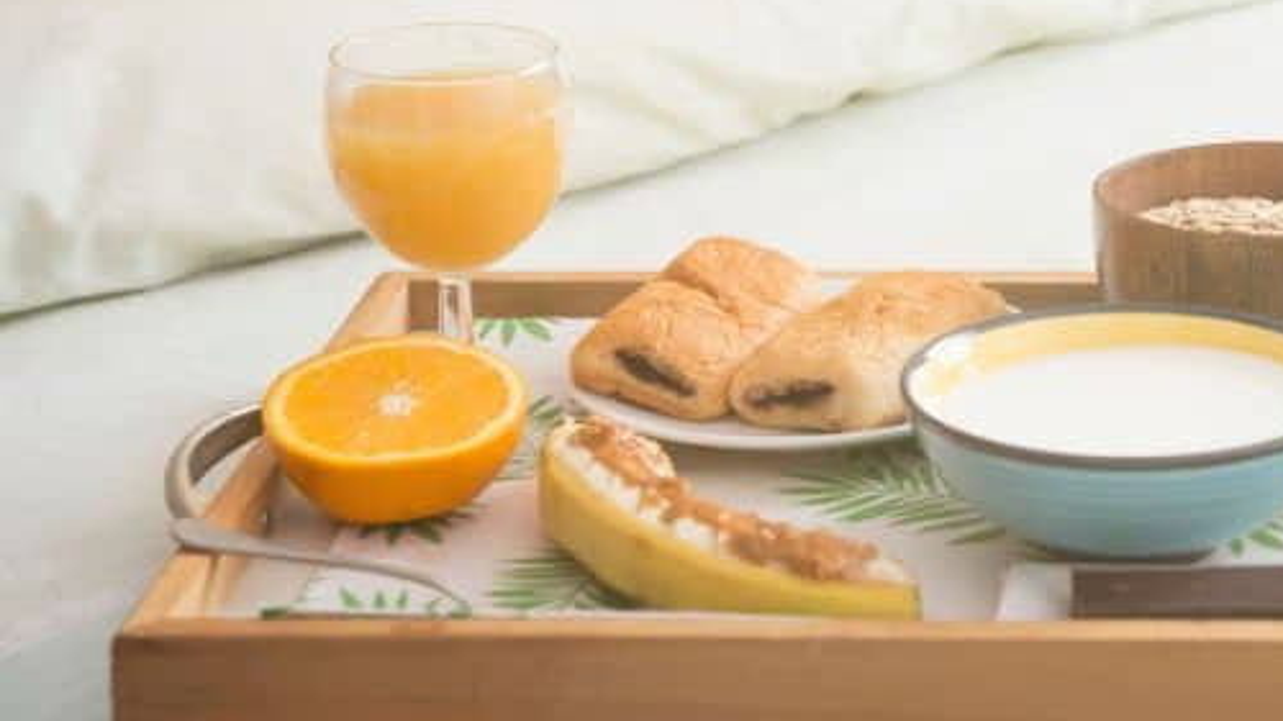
Query: Quick check: the banana half at (699, 537) wider than 0.02 m? Reply YES or NO.
Result: YES
